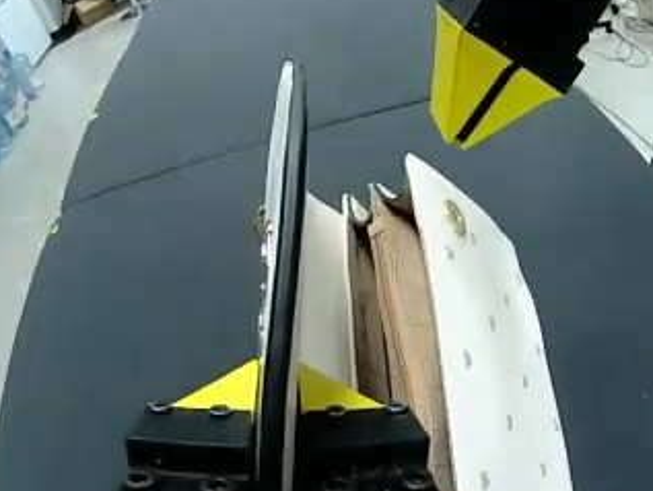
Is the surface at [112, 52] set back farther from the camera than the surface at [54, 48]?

no

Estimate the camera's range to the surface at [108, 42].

about 136.0 inches

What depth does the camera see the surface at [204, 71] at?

about 25.9 inches

